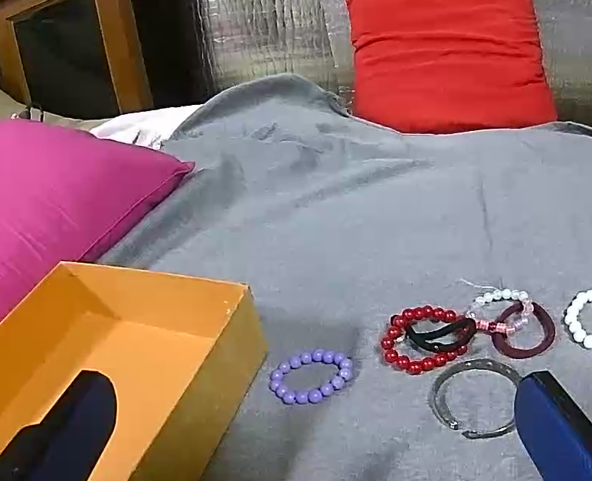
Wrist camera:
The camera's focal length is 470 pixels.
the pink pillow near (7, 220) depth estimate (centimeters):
42
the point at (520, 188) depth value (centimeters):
51
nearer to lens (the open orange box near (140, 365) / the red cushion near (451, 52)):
open orange box
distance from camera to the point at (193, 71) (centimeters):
113
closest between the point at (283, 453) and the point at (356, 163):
point at (283, 453)
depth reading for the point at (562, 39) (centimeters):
88
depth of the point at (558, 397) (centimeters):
9
